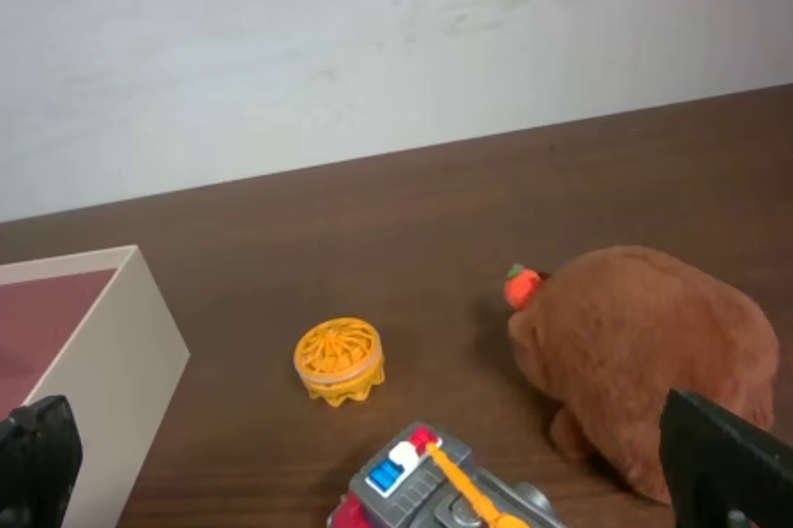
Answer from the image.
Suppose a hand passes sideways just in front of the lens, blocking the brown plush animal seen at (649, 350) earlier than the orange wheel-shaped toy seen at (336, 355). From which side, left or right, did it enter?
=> right
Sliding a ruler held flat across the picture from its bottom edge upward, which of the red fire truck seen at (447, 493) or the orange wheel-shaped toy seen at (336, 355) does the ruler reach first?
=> the red fire truck
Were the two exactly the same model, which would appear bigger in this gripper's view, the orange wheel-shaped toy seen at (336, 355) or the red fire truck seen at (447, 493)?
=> the red fire truck
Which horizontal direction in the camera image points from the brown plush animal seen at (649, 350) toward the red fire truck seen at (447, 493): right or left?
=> left
